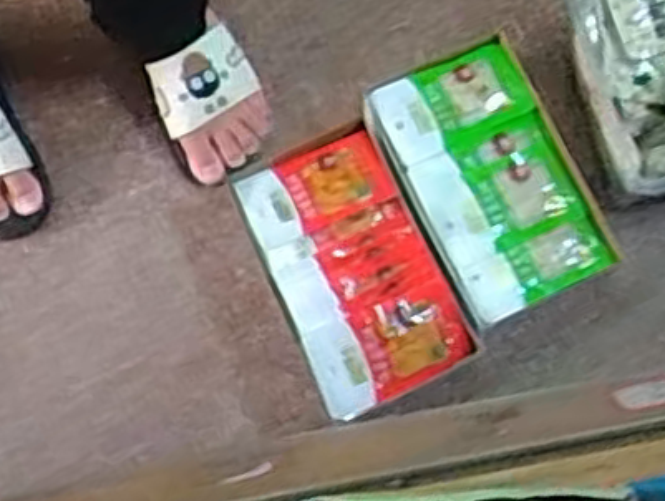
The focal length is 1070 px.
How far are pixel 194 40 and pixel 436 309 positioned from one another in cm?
31.9

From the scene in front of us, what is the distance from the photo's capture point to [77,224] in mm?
983

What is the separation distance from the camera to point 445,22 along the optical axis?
1008 millimetres

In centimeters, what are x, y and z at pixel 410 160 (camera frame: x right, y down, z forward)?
(6.6, -7.7, 90.9)

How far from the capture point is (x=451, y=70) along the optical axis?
93.0 centimetres

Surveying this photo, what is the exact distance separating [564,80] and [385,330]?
0.298 metres

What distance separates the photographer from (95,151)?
992 millimetres

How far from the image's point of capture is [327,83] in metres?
0.977

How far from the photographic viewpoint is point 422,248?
892mm

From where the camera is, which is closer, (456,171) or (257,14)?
(456,171)

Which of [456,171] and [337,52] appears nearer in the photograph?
[456,171]

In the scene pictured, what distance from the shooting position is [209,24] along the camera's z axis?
37.57 inches

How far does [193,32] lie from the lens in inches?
37.30

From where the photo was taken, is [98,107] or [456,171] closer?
[456,171]

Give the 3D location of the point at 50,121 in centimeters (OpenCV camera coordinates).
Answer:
(-26.3, -12.0, 99.8)

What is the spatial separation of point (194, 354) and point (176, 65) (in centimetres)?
25.7

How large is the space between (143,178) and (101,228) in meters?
0.059

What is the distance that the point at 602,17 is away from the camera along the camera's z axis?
89.5 centimetres

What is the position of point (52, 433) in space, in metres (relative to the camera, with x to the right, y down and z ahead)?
(-0.248, 0.162, 0.956)

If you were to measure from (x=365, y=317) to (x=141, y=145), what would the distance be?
0.274 meters

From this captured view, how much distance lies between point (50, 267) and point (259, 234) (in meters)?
0.212
